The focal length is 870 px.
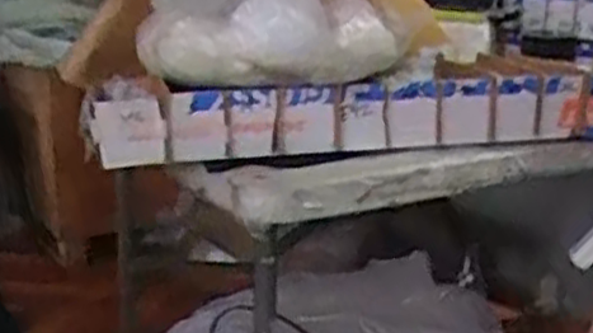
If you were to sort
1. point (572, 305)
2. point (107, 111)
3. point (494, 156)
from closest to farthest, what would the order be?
point (107, 111)
point (494, 156)
point (572, 305)

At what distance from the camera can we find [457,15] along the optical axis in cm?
134.9

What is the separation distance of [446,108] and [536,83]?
0.392 feet

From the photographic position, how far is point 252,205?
88.8cm

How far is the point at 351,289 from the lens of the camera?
59.98 inches

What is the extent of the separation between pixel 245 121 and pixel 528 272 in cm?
156.6

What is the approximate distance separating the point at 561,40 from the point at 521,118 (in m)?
0.411

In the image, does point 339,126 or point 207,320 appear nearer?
point 339,126

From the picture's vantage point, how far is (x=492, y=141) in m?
1.023

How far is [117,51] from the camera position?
47.46 inches

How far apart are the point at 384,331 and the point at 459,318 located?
0.154m

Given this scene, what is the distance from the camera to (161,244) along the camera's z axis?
98.57 inches

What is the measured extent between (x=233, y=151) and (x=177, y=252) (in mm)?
1635

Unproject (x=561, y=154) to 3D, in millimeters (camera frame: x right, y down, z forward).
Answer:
(323, -15, 1062)

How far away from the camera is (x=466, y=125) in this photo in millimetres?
1017

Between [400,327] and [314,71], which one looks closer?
[314,71]

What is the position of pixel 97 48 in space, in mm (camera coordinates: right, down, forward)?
(-267, -157, 1154)

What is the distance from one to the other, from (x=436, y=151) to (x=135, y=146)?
340mm

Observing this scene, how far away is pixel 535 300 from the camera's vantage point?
2.174 m

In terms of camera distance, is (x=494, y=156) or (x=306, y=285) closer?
(x=494, y=156)

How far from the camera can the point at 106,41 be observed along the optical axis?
1162 mm

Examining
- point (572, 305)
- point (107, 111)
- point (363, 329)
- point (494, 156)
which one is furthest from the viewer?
point (572, 305)

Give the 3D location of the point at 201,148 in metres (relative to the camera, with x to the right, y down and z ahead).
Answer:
(-0.103, -0.020, 0.935)
